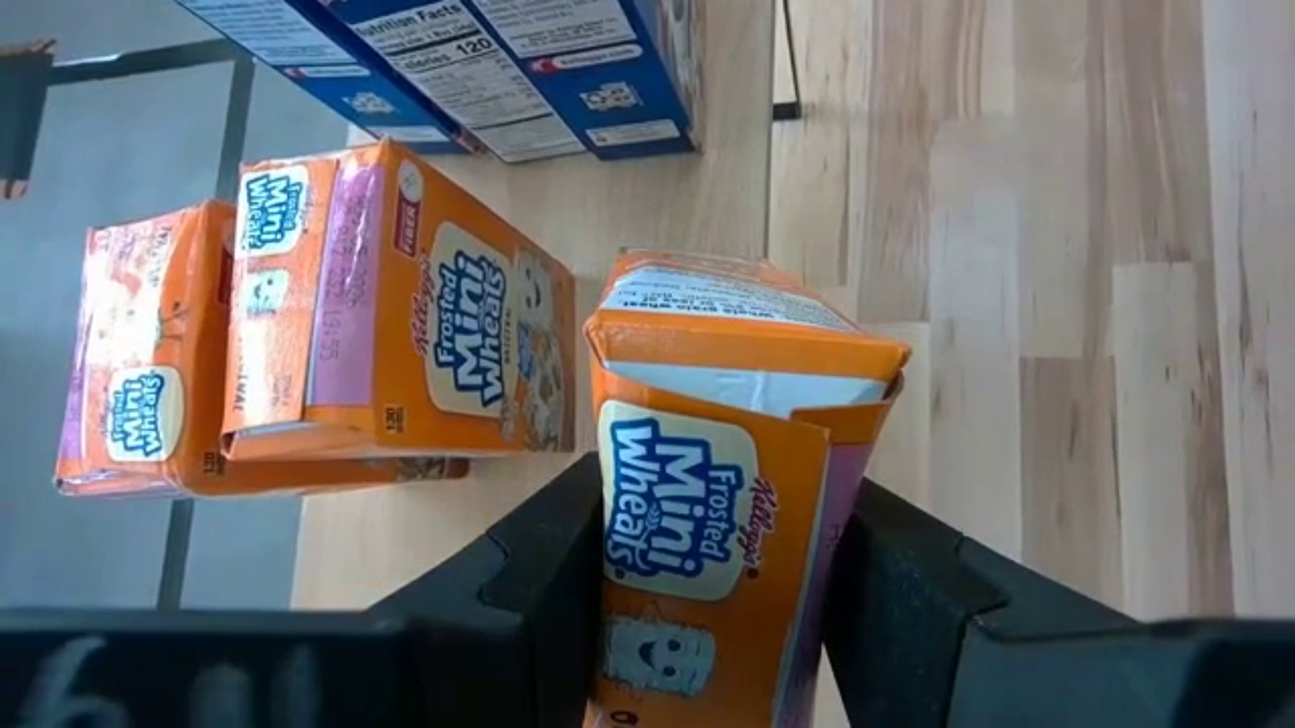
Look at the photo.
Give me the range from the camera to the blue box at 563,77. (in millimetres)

roughly 205 millimetres

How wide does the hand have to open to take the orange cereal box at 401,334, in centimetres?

roughly 7.1 centimetres

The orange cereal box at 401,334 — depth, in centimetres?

roughly 15.0 centimetres

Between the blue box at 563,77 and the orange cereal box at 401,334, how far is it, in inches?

roughly 4.1 inches

